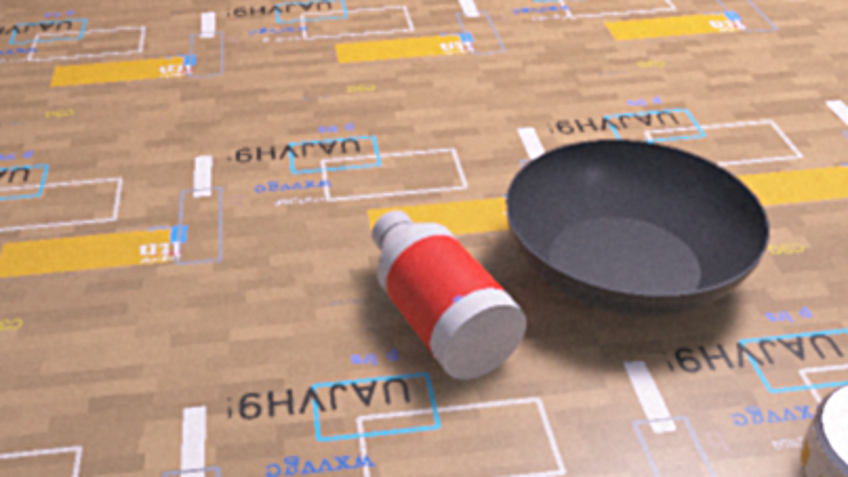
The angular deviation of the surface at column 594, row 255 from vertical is 90 degrees.
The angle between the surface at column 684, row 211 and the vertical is 44 degrees.
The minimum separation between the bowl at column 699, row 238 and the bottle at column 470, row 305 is 3 centimeters.
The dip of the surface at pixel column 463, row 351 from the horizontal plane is 90 degrees.
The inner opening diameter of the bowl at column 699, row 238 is 17 centimeters.
